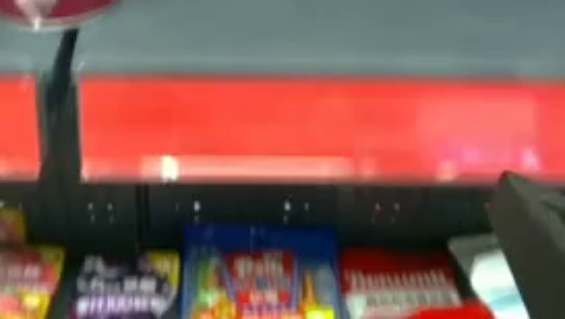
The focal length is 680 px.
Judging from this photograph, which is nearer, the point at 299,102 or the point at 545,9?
the point at 299,102

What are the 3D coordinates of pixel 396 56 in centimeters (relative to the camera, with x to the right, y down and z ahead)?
(4.7, -4.3, 30.9)

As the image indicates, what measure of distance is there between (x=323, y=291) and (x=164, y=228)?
0.189m

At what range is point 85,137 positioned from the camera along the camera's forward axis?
284 millimetres

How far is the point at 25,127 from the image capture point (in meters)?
0.283

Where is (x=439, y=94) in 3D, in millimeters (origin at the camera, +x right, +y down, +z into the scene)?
(63, -26, 298)

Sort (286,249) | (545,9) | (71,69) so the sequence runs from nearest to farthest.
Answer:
(71,69), (545,9), (286,249)

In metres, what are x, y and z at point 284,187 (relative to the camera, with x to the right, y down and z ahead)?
(0.000, 0.032, 0.740)

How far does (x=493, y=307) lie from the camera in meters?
0.686

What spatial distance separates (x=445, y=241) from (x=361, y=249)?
98 millimetres

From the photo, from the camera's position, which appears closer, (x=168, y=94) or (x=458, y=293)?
(x=168, y=94)

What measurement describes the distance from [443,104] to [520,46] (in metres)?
0.052

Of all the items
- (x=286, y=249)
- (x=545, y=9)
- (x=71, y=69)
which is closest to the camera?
(x=71, y=69)

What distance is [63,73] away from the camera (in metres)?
0.298

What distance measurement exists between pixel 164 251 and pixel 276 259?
0.136 m

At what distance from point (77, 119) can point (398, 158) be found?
14.0 cm

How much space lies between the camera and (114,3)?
33.2 centimetres

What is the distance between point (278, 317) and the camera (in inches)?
25.98

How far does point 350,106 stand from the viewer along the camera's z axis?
29.6cm

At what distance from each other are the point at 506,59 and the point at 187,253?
0.463m

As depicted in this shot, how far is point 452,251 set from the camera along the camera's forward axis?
2.546ft

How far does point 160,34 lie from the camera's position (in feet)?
1.021

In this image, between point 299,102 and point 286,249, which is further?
point 286,249
